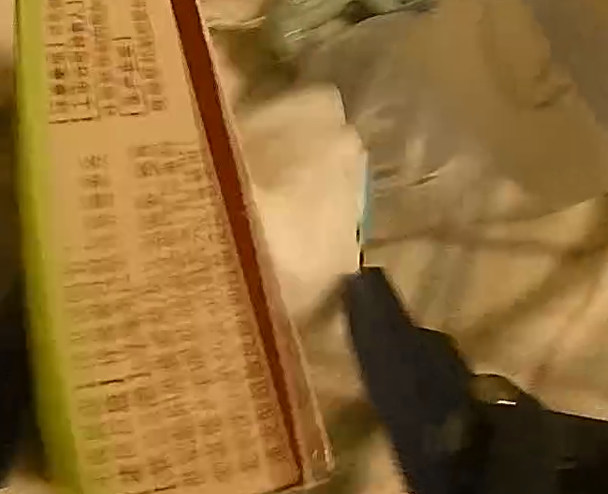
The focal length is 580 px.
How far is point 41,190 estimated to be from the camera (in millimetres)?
72

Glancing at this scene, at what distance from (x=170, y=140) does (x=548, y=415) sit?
0.071 metres

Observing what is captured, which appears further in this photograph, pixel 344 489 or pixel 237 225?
pixel 344 489

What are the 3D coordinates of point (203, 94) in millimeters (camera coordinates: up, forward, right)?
(23, 84, -15)

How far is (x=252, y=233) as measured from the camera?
3.16 inches

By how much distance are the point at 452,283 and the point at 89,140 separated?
10.7cm

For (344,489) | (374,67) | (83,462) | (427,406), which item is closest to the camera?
(83,462)

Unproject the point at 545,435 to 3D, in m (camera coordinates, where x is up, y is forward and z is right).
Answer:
(-0.029, 0.077, 0.036)

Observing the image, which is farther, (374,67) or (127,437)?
(374,67)

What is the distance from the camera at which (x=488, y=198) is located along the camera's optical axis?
168mm

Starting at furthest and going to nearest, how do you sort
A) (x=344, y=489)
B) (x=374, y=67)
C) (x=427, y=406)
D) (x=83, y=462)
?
(x=374, y=67) → (x=344, y=489) → (x=427, y=406) → (x=83, y=462)

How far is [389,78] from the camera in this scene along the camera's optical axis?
0.534 ft

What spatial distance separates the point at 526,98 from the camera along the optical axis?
0.132m

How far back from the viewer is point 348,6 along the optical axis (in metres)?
0.200

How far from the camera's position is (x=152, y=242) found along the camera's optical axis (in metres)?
0.075

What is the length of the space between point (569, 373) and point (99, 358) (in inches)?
4.50

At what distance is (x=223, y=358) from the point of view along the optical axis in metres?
0.074

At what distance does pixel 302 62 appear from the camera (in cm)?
17.8

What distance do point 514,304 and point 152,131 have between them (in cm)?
10.6

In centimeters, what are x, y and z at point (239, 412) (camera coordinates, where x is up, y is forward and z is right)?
(-2.2, 7.3, -0.8)

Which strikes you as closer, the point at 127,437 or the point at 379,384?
the point at 127,437

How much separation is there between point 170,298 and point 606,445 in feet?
0.235

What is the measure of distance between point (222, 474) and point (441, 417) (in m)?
0.034
